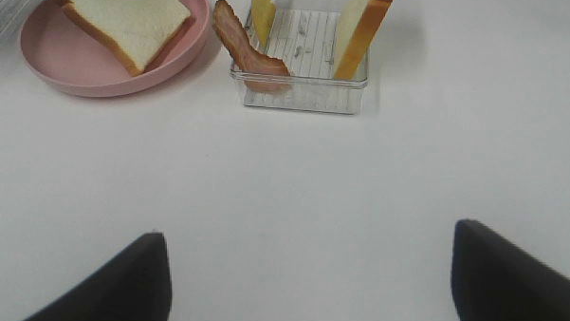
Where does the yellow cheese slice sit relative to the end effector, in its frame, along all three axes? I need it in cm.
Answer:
3.7 centimetres to the left, 1.7 centimetres up and 44.8 centimetres forward, gripper frame.
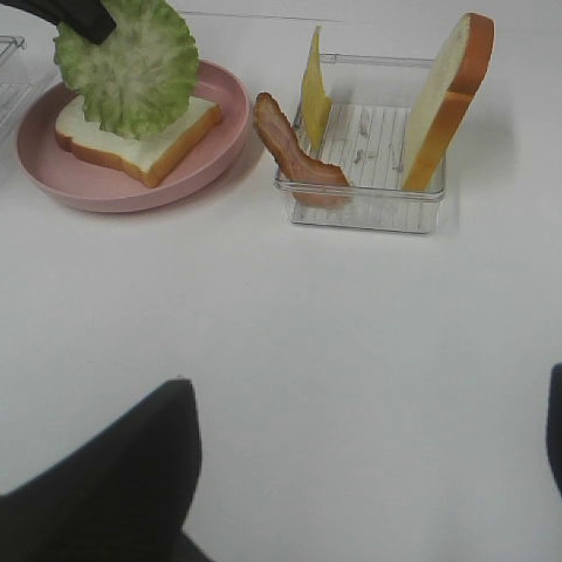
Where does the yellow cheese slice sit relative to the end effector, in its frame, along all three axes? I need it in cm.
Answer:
3.5 centimetres to the left, 1.5 centimetres up and 44.7 centimetres forward, gripper frame.
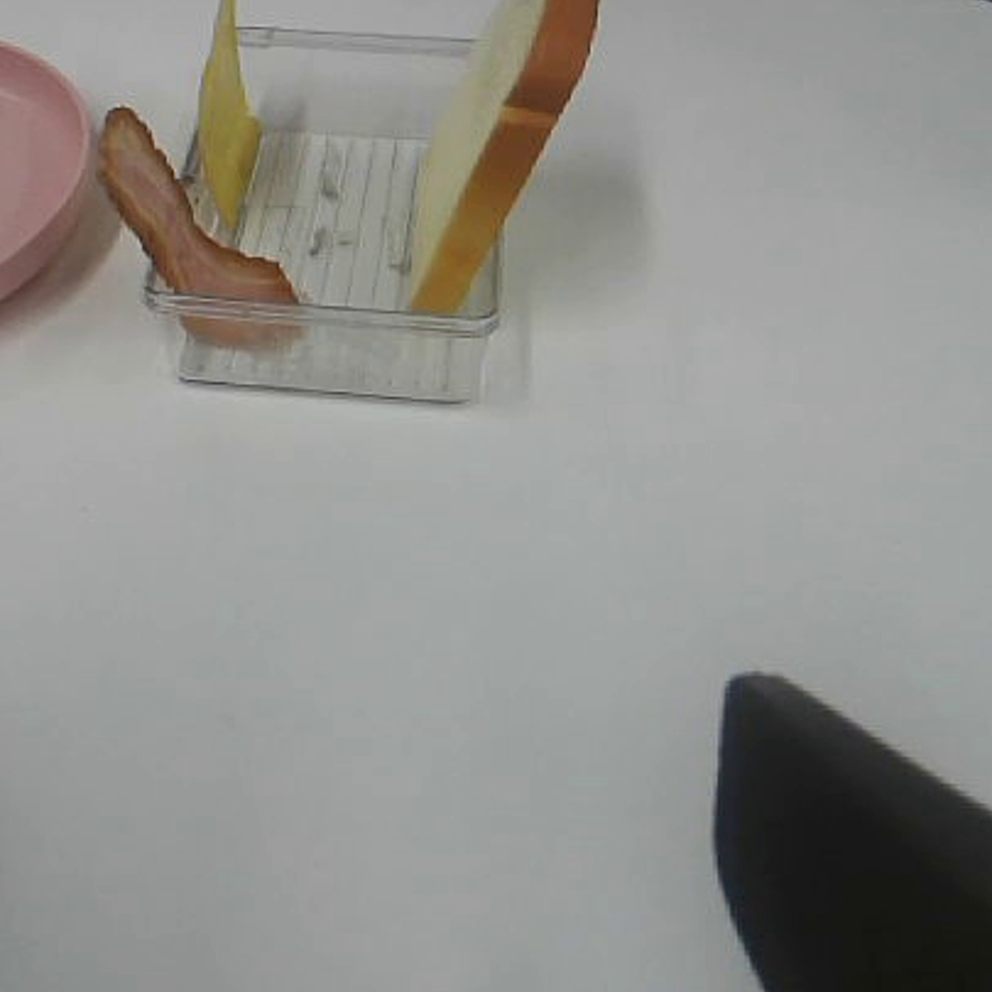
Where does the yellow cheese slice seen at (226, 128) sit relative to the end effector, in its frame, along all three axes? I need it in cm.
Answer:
3.7 centimetres to the left, 1.5 centimetres up and 44.7 centimetres forward, gripper frame.
